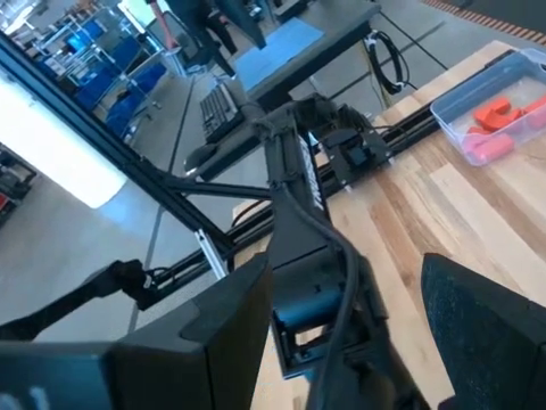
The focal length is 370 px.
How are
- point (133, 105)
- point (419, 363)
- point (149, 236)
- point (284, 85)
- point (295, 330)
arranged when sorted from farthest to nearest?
point (133, 105) → point (149, 236) → point (284, 85) → point (419, 363) → point (295, 330)

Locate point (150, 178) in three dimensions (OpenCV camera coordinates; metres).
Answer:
(-0.232, -0.051, 0.739)

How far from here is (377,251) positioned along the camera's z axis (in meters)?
0.623

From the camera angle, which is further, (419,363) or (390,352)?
(419,363)

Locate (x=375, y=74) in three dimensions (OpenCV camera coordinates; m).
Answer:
(0.438, -0.552, 1.522)

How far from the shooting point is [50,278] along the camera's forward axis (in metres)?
3.964

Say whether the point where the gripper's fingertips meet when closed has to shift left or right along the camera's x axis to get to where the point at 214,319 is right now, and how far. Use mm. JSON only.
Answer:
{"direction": "left", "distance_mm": 34}

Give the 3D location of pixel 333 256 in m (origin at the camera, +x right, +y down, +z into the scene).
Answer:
(0.045, 0.038, 0.264)

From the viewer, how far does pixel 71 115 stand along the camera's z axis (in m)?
0.660

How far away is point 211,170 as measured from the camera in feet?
3.882

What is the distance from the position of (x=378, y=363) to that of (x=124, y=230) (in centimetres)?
375.6

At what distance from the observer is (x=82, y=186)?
15.288 feet

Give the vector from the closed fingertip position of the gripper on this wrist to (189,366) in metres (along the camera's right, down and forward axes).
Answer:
(-0.035, 0.004, -0.052)

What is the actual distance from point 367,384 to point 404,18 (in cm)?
379.8

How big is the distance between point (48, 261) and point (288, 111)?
15.494 feet

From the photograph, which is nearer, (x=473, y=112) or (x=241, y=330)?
(x=241, y=330)

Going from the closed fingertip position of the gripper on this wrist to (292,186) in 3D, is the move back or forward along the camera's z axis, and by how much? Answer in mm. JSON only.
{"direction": "forward", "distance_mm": 234}

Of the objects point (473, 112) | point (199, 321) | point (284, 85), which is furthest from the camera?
point (284, 85)

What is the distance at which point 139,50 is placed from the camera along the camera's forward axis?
5.169 metres

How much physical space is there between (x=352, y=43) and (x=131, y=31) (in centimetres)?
483.2

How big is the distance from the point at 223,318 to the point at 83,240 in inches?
179.26

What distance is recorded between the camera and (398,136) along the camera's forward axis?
2.534 feet

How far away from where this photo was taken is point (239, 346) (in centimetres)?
7.6

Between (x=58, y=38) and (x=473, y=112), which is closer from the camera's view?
(x=473, y=112)

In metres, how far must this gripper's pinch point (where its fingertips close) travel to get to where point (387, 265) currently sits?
0.515

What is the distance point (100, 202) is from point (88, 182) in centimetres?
29.7

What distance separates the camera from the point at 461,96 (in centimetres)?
68.2
